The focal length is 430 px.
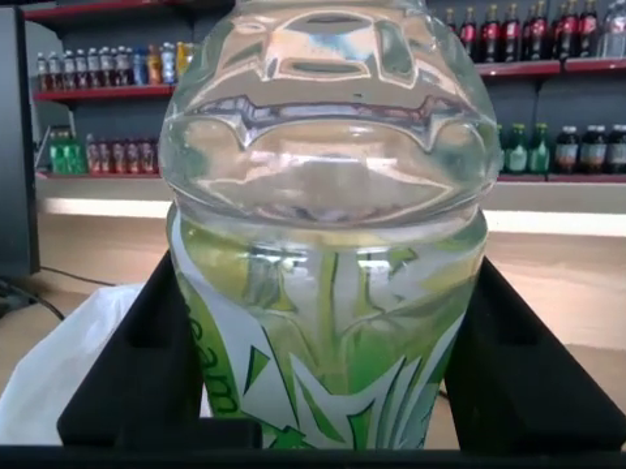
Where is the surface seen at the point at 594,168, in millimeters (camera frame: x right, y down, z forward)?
(1073, -253, 1696)

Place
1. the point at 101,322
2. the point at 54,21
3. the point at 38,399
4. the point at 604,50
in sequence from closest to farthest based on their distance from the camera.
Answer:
the point at 38,399, the point at 101,322, the point at 604,50, the point at 54,21

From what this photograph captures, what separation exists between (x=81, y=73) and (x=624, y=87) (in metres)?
2.233

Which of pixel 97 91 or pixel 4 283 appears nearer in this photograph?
pixel 4 283

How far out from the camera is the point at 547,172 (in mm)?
1756

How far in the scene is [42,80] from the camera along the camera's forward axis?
1848 millimetres

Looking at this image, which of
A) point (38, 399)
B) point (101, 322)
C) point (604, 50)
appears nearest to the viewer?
point (38, 399)

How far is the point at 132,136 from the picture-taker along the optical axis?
79.70 inches

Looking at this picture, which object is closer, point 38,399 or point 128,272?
point 38,399

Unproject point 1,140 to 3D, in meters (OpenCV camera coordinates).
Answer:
(-0.332, -0.101, 0.433)

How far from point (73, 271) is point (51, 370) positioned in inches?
14.38

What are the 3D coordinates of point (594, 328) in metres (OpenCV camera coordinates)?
(0.305, 0.103, 0.482)

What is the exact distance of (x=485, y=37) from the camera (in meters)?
1.692

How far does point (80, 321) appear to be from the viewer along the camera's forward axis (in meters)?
0.316

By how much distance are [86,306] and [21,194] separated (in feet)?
0.670

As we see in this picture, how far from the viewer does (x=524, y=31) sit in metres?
1.672

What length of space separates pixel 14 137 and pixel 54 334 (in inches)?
10.02

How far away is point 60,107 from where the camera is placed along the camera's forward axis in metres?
2.024

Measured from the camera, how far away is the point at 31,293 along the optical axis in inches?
23.94

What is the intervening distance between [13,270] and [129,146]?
1.573 meters

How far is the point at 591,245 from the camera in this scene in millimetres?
460

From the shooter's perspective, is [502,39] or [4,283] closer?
[4,283]

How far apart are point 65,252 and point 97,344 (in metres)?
0.349
